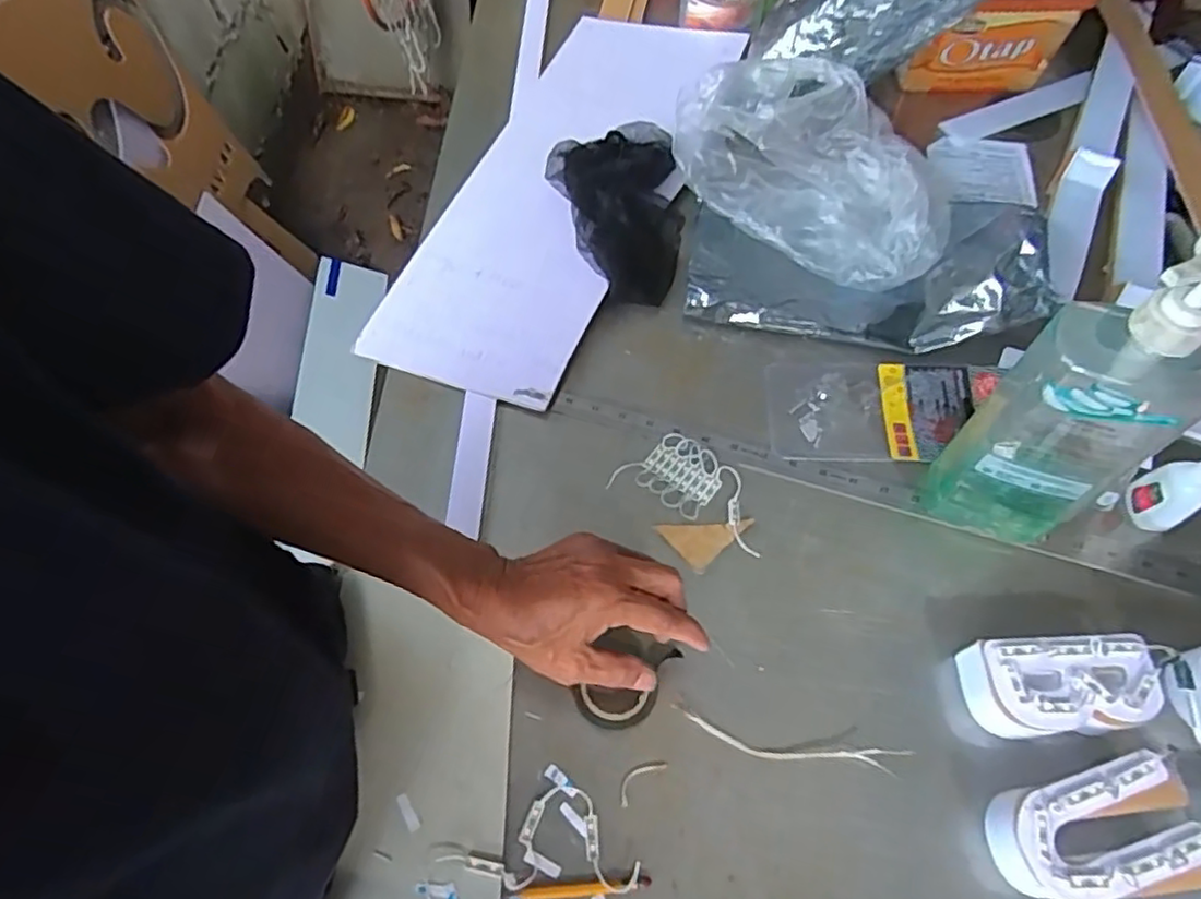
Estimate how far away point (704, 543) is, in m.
0.57
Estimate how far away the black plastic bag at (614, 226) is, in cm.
72.8
